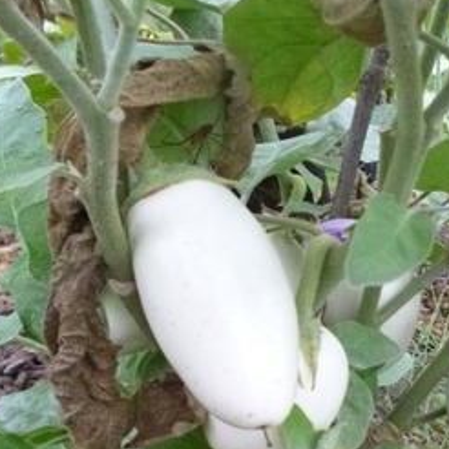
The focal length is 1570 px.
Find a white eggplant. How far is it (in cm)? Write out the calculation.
Position in the image: (218, 302)
Endpoints: (168, 187), (269, 424)
Size in pixels = √((269 − 168)² + (424 − 187)²) = 258 px
Physical size ≈ 13.3 cm
Depth = focal length × physical size / size in pixels = 1570 × 13.3 / 258 = 80.9 cm
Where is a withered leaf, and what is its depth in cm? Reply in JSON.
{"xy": [83, 334], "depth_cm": 85.0}
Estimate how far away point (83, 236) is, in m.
0.83
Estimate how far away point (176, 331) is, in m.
0.81
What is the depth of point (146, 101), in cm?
84.0
